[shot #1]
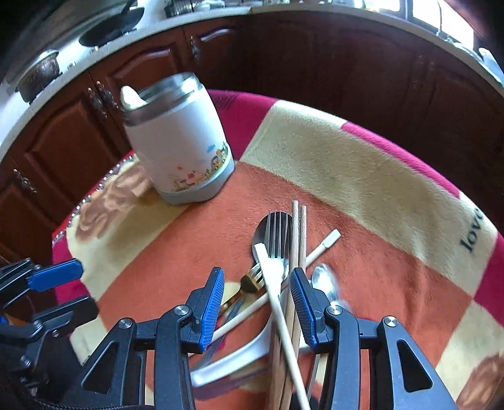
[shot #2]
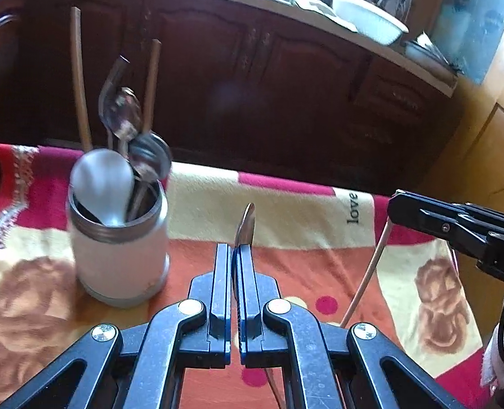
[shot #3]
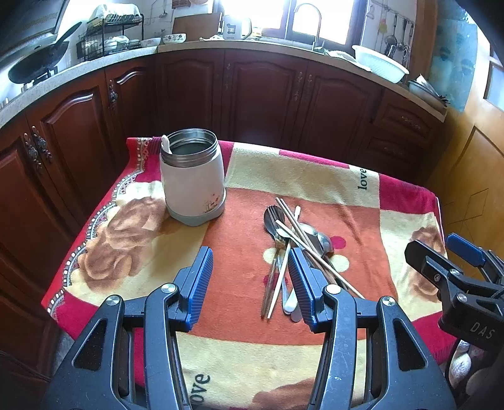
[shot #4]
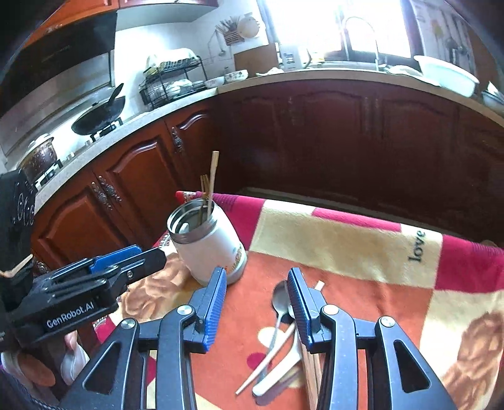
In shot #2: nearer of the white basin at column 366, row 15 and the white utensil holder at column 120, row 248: white utensil holder
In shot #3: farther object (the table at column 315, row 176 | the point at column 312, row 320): table at column 315, row 176
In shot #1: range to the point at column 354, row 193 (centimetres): 17.5
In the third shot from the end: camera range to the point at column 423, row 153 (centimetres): 114.4
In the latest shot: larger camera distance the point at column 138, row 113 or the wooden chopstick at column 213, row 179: point at column 138, row 113
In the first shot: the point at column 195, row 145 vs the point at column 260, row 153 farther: point at column 260, row 153
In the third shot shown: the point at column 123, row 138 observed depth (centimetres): 77.5
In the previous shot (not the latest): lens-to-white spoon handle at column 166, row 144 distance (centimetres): 22.7
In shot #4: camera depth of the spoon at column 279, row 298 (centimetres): 27.6
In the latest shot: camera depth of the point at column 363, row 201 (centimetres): 94.5
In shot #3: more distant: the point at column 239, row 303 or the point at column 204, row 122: point at column 204, row 122
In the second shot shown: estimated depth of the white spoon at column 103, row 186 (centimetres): 20.9
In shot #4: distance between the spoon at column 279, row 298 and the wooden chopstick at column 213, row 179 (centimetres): 20.2
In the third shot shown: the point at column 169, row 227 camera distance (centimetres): 29.9
